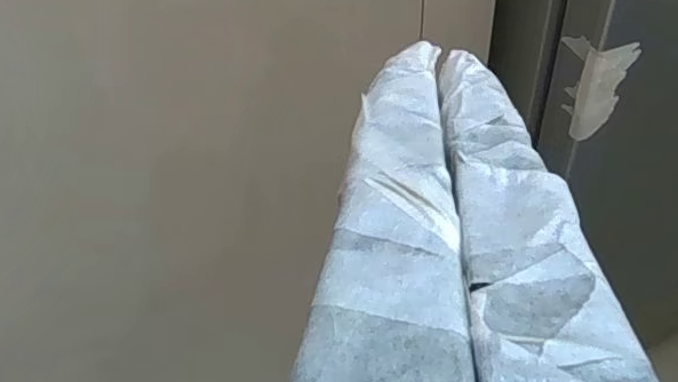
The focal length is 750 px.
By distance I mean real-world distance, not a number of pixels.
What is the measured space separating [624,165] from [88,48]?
49.9 cm

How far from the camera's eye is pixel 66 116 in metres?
0.483

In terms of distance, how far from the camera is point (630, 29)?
547mm

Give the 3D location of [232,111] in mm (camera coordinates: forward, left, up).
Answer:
(540, 77, 59)

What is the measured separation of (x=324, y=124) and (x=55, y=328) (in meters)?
0.267

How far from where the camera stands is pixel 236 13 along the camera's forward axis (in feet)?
1.578

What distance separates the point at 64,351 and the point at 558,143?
454 mm

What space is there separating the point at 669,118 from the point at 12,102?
0.553 metres

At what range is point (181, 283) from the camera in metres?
0.639

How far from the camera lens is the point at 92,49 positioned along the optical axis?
1.496ft

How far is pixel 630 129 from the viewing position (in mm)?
658

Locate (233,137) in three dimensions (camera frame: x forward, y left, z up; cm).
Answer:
(55.8, 7.8, 4.1)

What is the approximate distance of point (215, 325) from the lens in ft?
2.314

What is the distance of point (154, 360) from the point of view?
2.288ft

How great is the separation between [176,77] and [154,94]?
1.9cm

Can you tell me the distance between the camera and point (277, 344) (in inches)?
30.48

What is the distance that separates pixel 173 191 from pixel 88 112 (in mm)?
100

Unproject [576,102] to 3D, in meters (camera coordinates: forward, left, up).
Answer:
(0.604, -0.196, 0.074)
